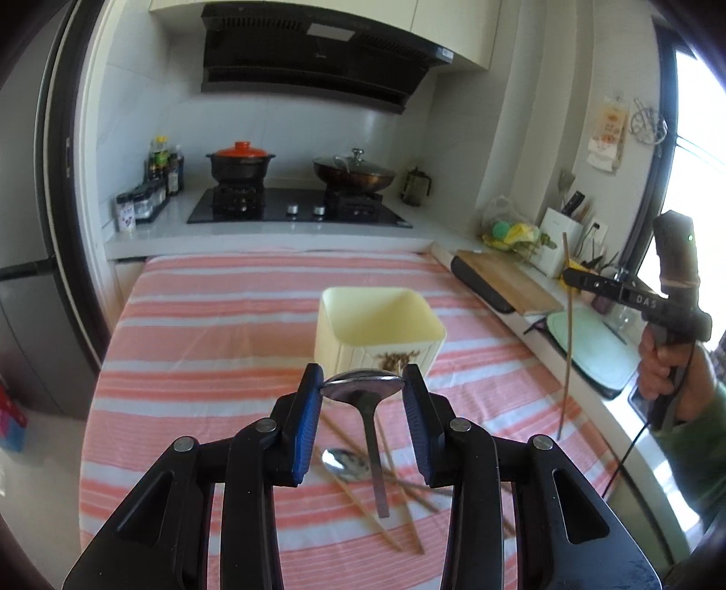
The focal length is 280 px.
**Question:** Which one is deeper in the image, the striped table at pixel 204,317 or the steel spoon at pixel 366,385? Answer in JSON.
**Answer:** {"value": "striped table"}

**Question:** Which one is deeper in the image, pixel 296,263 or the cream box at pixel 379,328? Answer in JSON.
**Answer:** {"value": "pixel 296,263"}

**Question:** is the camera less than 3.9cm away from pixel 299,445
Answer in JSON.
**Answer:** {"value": false}

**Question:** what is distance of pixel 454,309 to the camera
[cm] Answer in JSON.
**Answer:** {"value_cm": 66.2}

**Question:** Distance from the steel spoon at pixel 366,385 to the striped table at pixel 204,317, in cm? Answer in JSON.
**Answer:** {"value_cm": 45.5}

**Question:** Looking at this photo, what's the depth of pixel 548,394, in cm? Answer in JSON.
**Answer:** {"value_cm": 46.2}

